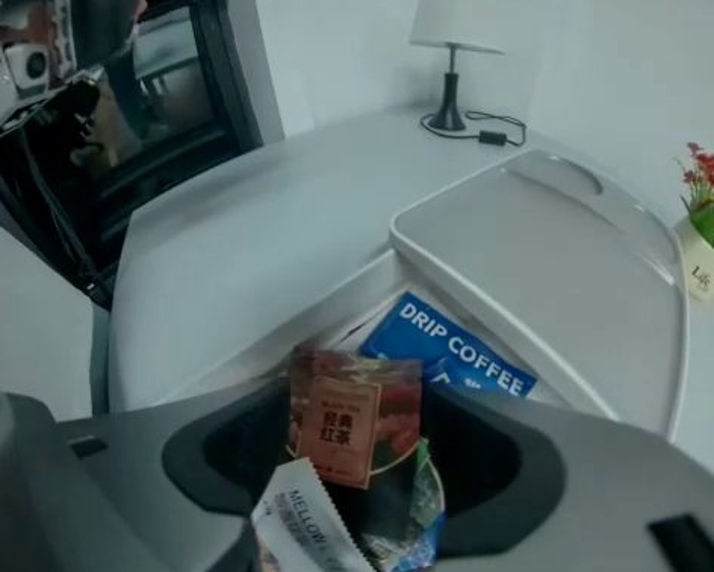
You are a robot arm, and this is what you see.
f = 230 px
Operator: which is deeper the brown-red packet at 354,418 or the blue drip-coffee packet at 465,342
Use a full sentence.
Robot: Of the brown-red packet at 354,418 and the blue drip-coffee packet at 465,342, the one sitting further away is the blue drip-coffee packet.
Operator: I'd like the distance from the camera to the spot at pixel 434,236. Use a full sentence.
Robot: The estimated depth of the spot at pixel 434,236 from the camera is 12.5 centimetres.
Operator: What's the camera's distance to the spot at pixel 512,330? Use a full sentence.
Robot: By my estimate, the spot at pixel 512,330 is 9.1 centimetres from the camera.
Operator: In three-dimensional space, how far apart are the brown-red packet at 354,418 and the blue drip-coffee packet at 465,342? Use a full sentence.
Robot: The segment joining the brown-red packet at 354,418 and the blue drip-coffee packet at 465,342 has a length of 7.7 centimetres.
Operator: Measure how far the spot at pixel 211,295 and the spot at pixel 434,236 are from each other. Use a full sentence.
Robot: The spot at pixel 211,295 and the spot at pixel 434,236 are 23.0 centimetres apart.
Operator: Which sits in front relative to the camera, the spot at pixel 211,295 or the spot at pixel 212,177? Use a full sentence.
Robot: Between the spot at pixel 211,295 and the spot at pixel 212,177, the one closer to the camera is the spot at pixel 211,295.
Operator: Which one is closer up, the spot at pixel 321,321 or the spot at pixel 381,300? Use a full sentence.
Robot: Between the spot at pixel 321,321 and the spot at pixel 381,300, the one more in the foreground is the spot at pixel 321,321.
